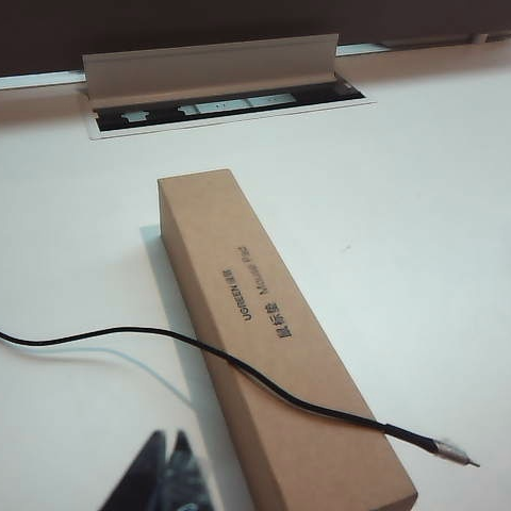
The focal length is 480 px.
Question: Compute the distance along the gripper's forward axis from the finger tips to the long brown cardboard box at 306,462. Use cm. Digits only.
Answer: 9.8

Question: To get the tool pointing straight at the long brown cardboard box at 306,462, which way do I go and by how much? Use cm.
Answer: right: 5.3, down: 12.8

